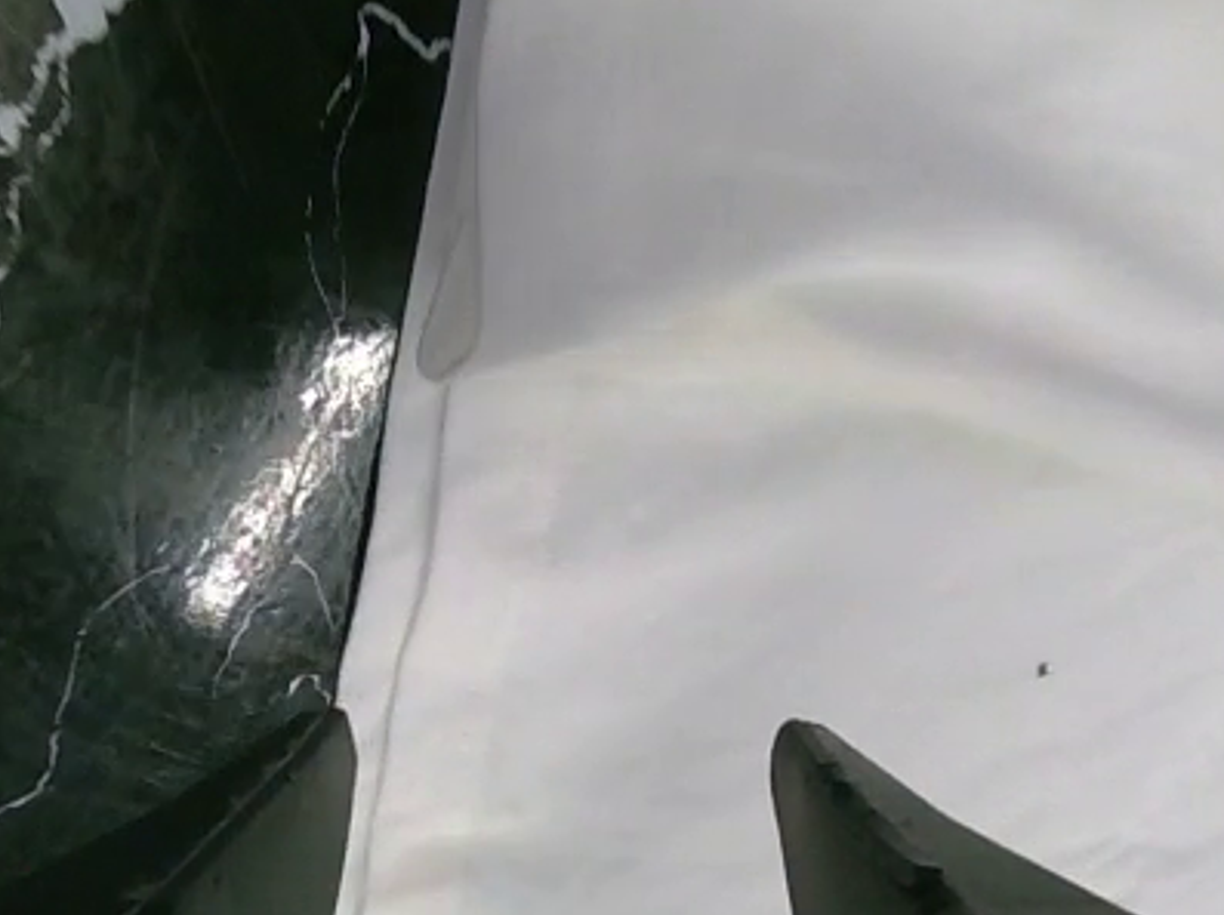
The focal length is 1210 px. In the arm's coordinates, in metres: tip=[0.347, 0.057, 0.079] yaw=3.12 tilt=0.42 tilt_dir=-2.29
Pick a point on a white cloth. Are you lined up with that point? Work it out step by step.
White cloth: at (988, 260)
Going straight down, the gripper lands at: (463, 511)
Error right in the picture ≈ 0.084 m
Error up in the picture ≈ 0.040 m
Picture right, in the arm's axes = (cos(yaw), sin(yaw)) = (cos(3.12), sin(3.12)) = (-1.000, 0.022)
Picture up, in the arm's axes = (-sin(yaw), cos(yaw)) = (-0.022, -1.000)
Move = error right × picture right + error up × picture up = 0.084 × (-1.000, 0.022) + 0.040 × (-0.022, -1.000) = (-0.085, -0.038) m
Target = tip + move = (0.347, 0.057) + (-0.085, -0.038) = (0.262, 0.019) m
Distance to move = √((-0.085)² + (-0.038)²) = 0.093 m
Lined up (within 0.02 m)? 0.093 ≥ 0.02, so no
